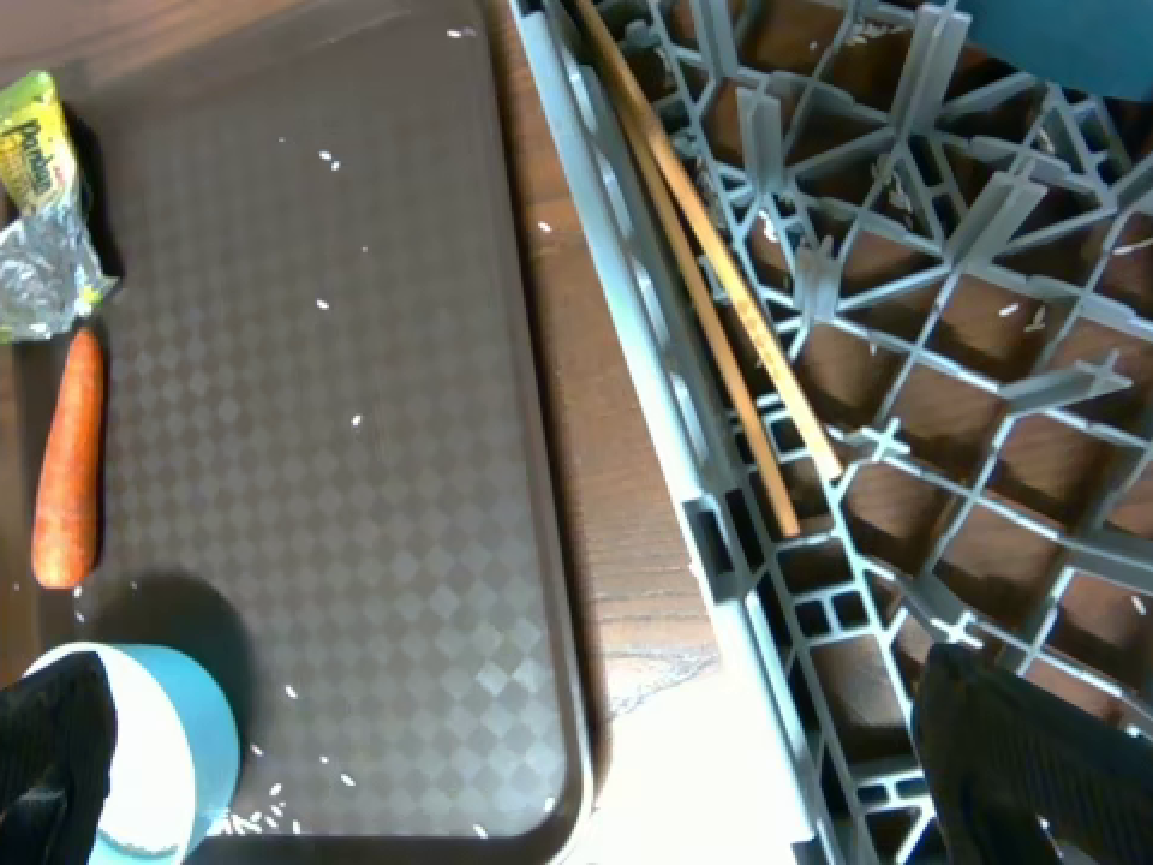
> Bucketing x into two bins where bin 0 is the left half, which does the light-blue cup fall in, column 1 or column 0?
column 0
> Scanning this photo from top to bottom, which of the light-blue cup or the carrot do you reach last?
the light-blue cup
